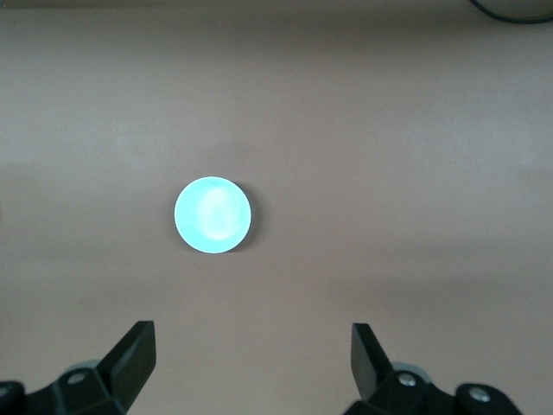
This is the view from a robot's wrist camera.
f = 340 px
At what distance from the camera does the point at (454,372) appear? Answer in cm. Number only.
57.3
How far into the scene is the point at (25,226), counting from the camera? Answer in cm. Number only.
57.7
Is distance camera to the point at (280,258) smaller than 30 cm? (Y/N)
N
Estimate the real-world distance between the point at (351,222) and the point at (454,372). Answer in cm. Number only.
31.8
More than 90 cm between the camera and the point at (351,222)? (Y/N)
N
